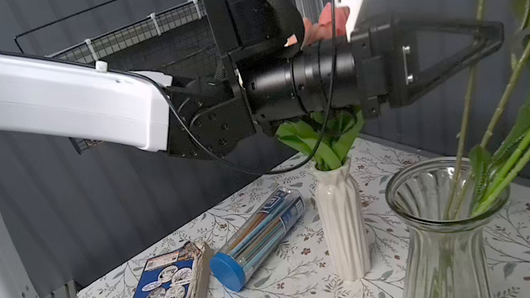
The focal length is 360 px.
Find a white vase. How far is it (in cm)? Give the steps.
Location: (338, 198)
Opposite edges: (323, 227), (362, 218)
Span in pixels = √((362 − 323)² + (227 − 218)²) = 40 px
Physical span ≈ 5.4 cm
Depth = focal length × physical span / span in pixels = 360 × 5.4 / 40 = 48.6 cm
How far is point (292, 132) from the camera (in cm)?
43.6
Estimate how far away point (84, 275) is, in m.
0.78
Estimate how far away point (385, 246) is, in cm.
58.6
